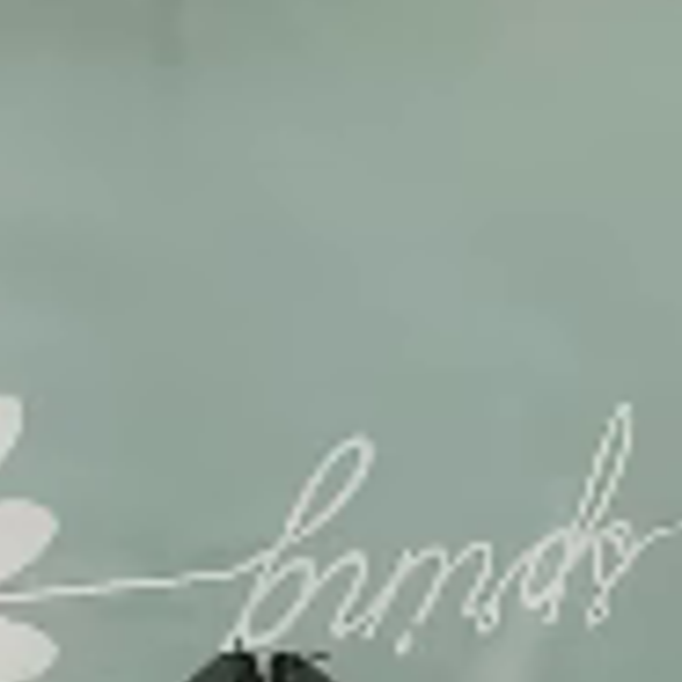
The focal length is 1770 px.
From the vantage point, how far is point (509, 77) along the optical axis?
1.071ft

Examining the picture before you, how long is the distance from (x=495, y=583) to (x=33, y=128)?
127mm

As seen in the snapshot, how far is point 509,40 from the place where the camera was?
326mm

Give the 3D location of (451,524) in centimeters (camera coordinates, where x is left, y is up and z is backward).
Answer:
(-2.1, -3.4, -32.8)

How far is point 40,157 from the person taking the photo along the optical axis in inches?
10.83

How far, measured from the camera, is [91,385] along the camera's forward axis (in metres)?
0.284

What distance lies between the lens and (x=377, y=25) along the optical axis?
309 mm

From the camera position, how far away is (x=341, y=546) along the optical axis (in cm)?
31.5

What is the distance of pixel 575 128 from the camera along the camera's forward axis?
0.337 m

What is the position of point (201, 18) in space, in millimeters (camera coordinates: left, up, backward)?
(23, 52, -289)

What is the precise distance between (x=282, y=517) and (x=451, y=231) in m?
0.061

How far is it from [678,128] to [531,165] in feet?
0.125

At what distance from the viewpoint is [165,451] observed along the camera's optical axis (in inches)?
11.52

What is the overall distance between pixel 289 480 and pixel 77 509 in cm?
4.1

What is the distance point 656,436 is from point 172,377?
11.3 centimetres

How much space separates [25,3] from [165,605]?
10.1cm

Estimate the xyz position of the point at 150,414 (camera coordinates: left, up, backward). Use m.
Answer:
(0.031, -0.012, -0.290)

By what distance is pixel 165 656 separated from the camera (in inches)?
11.65
